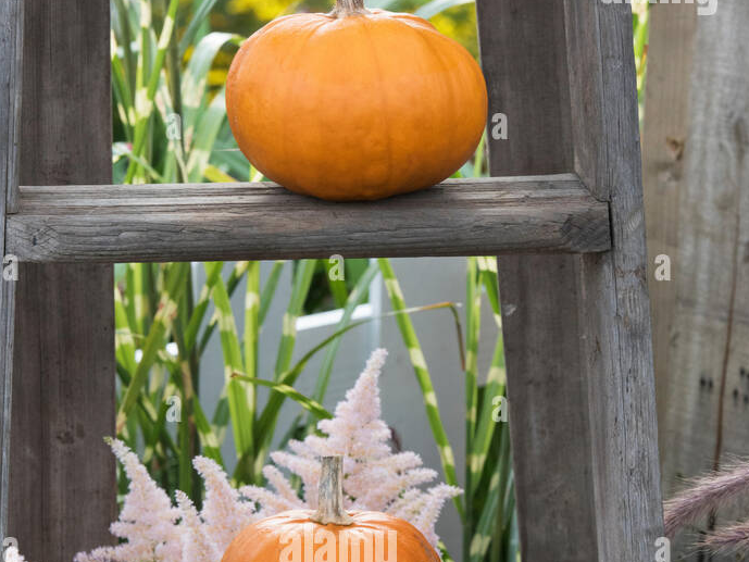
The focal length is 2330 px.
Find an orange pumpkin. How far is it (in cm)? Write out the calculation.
Pixel: (356, 97)
Opposite edges: (226, 87), (486, 109)
Size in pixels = √((486 − 226)² + (109 − 87)²) = 261 px
Real size ≈ 14.7 cm
Depth = focal length × real size ÷ size in pixels = 2330 × 14.7 ÷ 261 = 131.2 cm
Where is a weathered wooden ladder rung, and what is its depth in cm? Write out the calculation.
Pixel: (301, 223)
Opposite edges: (7, 227), (606, 219)
Size in pixels = √((606 − 7)² + (227 − 219)²) = 599 px
Real size ≈ 33.5 cm
Depth = focal length × real size ÷ size in pixels = 2330 × 33.5 ÷ 599 = 130.3 cm
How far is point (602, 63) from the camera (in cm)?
132.6
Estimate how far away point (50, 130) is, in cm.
166.2
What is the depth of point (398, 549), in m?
1.363
